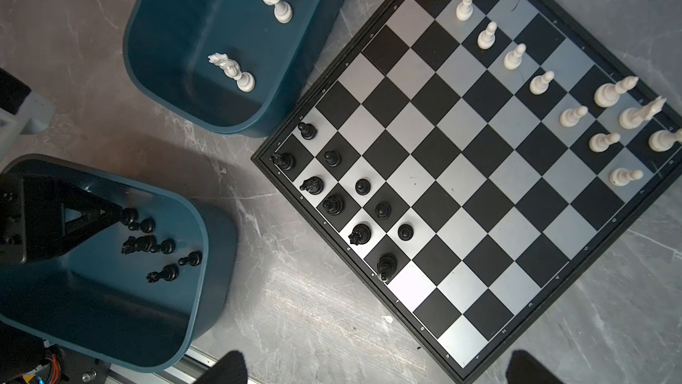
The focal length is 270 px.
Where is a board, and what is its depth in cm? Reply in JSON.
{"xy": [458, 194], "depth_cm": 27.1}
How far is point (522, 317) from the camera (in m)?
0.265
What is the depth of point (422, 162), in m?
0.274
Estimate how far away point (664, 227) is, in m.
0.271
